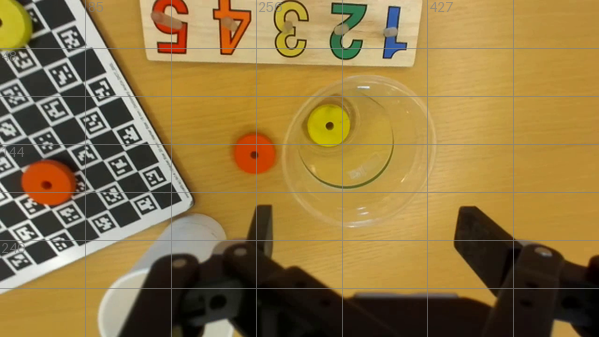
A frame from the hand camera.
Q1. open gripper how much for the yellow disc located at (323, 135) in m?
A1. Best guess: 0.039 meters.

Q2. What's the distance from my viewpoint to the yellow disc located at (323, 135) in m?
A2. It's about 0.301 meters away.

